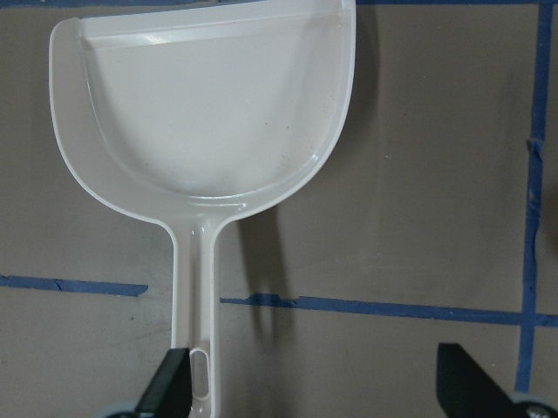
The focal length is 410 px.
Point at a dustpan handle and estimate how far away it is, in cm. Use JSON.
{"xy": [194, 283], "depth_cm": 26.1}
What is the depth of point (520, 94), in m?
0.29
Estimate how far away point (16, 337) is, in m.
0.34
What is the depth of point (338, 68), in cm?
29.8
